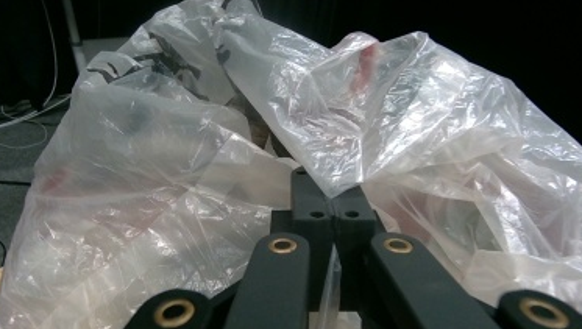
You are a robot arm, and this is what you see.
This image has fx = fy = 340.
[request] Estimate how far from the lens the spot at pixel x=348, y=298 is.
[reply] 0.08 m
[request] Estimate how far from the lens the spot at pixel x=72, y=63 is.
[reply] 1.54 m
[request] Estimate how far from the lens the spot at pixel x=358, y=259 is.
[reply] 0.08 m
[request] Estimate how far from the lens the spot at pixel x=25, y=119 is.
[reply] 1.53 m
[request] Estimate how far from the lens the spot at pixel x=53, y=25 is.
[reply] 1.44 m
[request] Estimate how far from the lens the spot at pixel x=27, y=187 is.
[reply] 1.22 m
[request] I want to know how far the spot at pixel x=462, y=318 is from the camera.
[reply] 0.05 m
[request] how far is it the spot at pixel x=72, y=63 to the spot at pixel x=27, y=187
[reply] 0.65 m
